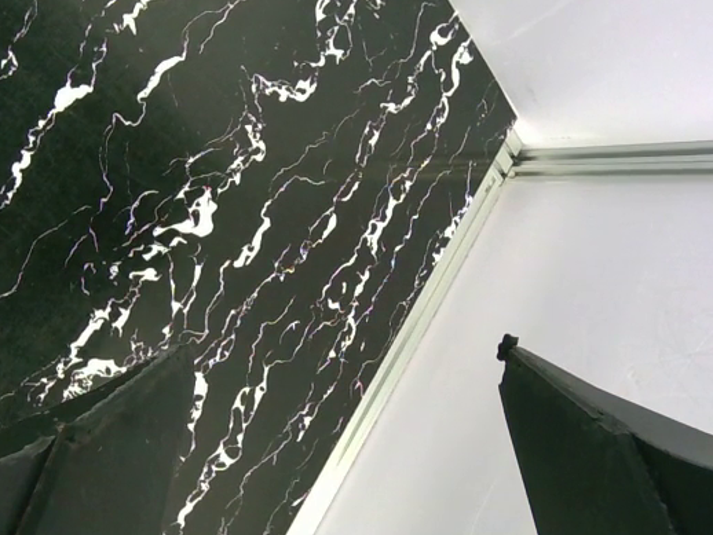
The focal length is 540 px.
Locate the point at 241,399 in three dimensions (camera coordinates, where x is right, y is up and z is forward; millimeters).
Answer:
(-104, -119, 482)

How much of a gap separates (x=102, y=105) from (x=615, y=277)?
1.663ft

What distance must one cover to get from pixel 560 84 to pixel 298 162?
324 millimetres

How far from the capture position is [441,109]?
59.9 cm

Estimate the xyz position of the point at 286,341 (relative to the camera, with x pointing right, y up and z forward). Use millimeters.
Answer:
(-66, -70, 507)

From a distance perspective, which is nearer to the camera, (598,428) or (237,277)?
(598,428)

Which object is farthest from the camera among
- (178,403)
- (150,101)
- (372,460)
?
(372,460)

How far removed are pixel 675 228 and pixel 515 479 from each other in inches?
11.96

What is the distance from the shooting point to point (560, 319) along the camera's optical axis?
0.582m

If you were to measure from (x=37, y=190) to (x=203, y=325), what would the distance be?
0.160 meters

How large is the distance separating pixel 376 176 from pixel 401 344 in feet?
0.627

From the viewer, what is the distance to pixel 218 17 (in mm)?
429

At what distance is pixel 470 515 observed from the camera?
1.711 feet

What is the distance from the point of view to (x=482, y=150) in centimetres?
65.2

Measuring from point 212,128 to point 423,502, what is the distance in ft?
1.391

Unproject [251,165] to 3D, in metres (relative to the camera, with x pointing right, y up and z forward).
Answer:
(-0.090, 0.087, 0.462)

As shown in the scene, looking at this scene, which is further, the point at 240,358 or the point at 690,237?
the point at 690,237

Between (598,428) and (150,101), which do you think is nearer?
(598,428)

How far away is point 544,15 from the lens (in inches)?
21.46

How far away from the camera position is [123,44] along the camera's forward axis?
0.388 metres

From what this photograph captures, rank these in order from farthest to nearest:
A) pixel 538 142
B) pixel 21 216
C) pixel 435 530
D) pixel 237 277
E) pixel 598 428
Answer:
pixel 538 142 > pixel 435 530 > pixel 237 277 > pixel 21 216 > pixel 598 428

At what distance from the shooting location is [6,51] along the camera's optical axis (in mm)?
344

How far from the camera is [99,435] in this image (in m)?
0.092
